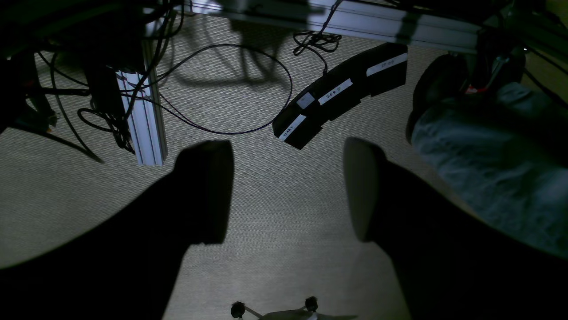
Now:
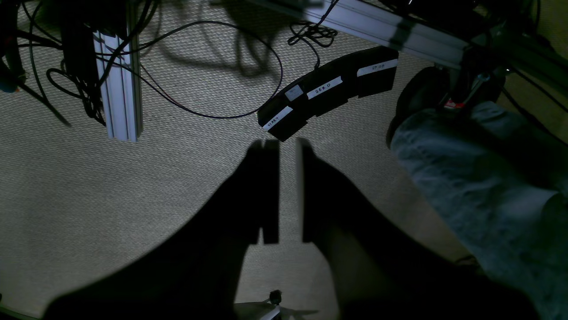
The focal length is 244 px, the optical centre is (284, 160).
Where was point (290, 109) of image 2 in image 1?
[303, 117]
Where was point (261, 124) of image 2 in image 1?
[276, 135]
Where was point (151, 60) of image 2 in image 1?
[169, 89]
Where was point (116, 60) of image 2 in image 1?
[138, 94]
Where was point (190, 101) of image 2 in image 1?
[207, 121]
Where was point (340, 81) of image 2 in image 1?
[350, 83]
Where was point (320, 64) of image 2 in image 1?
[328, 69]
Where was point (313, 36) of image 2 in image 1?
[317, 43]
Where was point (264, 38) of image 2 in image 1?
[270, 52]
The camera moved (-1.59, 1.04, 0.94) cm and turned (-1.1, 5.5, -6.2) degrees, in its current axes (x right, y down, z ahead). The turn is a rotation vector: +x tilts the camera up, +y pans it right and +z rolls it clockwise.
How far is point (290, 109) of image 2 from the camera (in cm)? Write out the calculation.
Match in image 1: (303, 117)
Lens distortion: small
Without the rotation = (303, 117) rotated by (1.1, -5.5, 6.2) degrees = (284, 113)
Disparity in x = 284 - 290 = -6 px, too small to triangulate
Depth: about 71.2 cm
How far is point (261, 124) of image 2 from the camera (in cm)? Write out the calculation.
Match in image 1: (276, 135)
Lens distortion: small
Without the rotation = (276, 135) rotated by (1.1, -5.5, 6.2) degrees = (255, 128)
Disparity in x = 255 - 261 = -6 px, too small to triangulate
Depth: about 73.4 cm
